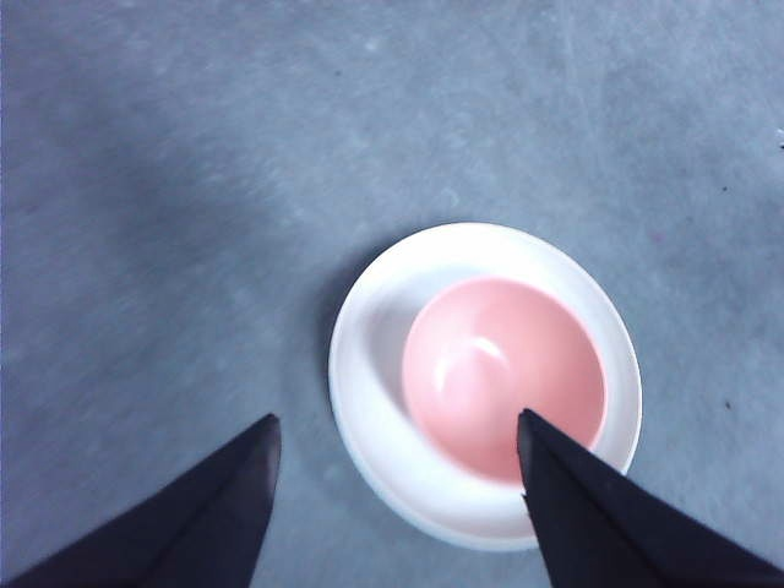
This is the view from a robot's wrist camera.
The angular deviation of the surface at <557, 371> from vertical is 26°.
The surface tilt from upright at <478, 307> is 11°.
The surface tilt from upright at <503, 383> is 75°.
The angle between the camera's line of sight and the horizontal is 68°.
